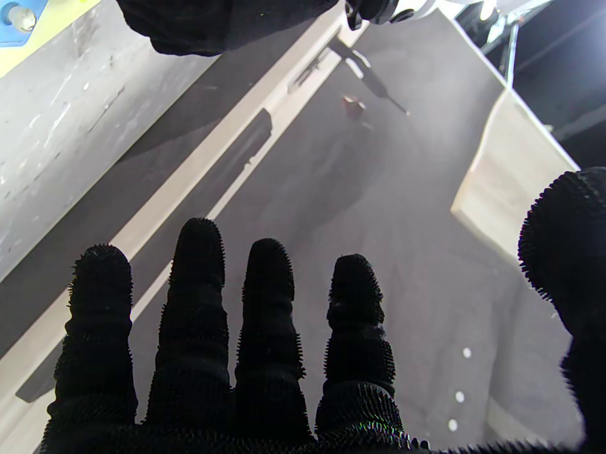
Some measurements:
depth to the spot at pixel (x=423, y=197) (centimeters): 83.4
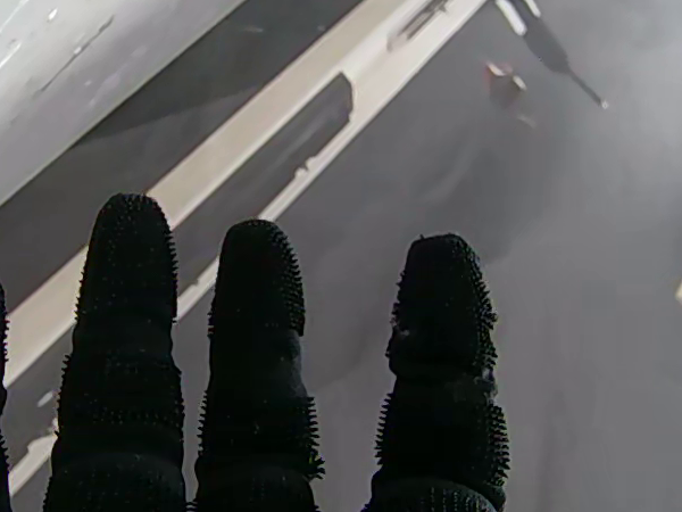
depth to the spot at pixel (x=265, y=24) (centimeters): 62.8
